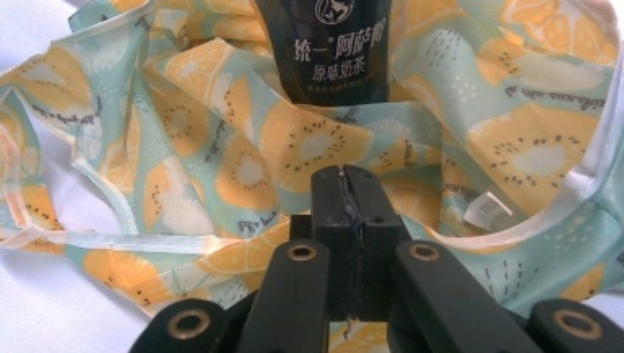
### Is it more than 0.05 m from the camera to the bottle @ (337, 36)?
Yes.

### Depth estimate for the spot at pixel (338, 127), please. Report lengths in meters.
Looks like 0.137 m.

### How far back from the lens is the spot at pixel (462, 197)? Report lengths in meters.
That's 0.140 m.

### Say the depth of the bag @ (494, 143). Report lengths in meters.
About 0.123 m from the camera.

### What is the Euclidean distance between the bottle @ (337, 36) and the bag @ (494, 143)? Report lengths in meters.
approx 0.067 m

